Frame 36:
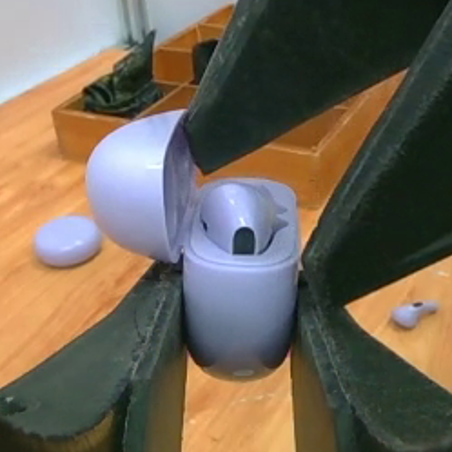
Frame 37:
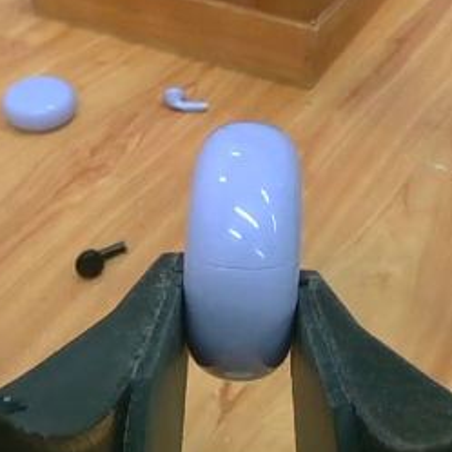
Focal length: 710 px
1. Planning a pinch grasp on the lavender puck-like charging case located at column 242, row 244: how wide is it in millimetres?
20
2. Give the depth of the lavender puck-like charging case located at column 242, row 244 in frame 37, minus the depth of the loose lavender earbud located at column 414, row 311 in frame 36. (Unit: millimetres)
-318
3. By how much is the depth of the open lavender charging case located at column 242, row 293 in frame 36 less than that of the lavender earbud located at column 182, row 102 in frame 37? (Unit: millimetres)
382
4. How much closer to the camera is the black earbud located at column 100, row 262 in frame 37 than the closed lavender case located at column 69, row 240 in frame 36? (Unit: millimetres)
140
